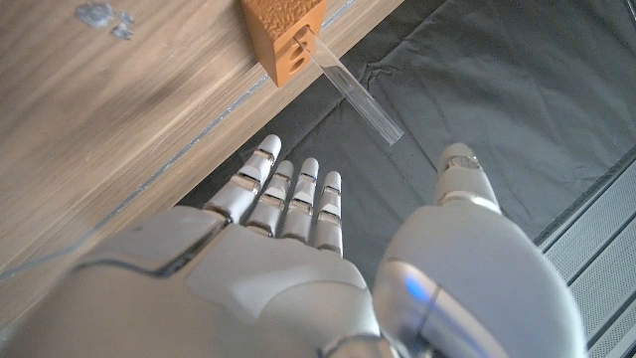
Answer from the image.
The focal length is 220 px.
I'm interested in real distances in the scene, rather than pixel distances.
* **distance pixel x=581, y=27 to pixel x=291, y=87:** 90 centimetres
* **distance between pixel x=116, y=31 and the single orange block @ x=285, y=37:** 10 centimetres
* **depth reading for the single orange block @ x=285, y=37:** 17 centimetres
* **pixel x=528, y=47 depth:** 65 centimetres
